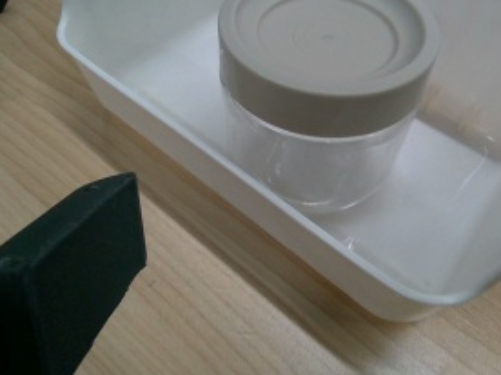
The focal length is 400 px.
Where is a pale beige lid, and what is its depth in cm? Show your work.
Pixel: (329, 38)
Opposite edges: (222, 51), (436, 51)
Size in pixels = 436 - 222 = 214 px
Actual size ≈ 7.2 cm
Distance = focal length × actual size / size in pixels = 400 × 7.2 / 214 = 13.5 cm
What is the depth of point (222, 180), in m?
0.16
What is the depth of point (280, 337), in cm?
16.0
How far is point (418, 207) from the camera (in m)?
0.20
